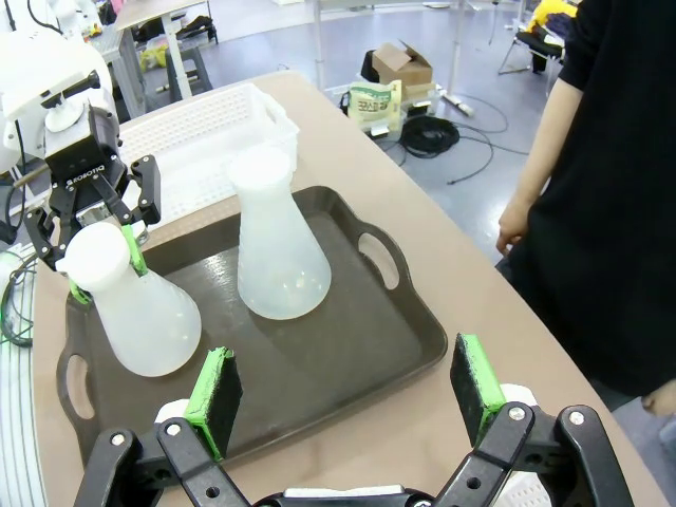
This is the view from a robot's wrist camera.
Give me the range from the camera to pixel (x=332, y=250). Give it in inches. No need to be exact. About 18 in
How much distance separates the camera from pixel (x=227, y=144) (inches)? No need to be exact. About 25 in
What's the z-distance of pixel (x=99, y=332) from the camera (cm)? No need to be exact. About 40 cm
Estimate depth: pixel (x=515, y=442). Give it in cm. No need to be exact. About 8 cm
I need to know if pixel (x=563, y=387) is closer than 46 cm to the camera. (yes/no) Yes
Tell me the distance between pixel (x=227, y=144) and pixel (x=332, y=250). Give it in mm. About 318 mm
